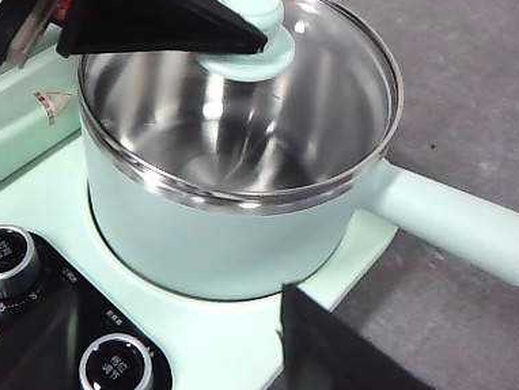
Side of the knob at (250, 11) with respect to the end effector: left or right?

right

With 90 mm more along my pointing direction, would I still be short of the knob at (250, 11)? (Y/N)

Y

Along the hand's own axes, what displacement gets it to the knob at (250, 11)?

32 mm right, 36 mm up, 168 mm forward

